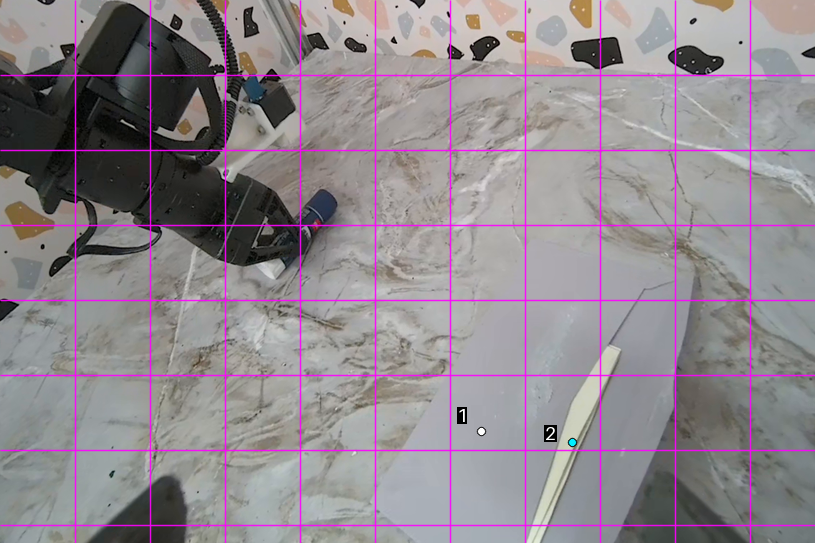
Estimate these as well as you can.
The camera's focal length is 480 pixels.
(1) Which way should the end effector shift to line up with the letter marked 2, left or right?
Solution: right
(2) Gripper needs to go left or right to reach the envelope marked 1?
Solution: right
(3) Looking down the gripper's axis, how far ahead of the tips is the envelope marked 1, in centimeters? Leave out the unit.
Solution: 15.5
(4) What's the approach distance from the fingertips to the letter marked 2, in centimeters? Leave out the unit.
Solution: 13.8
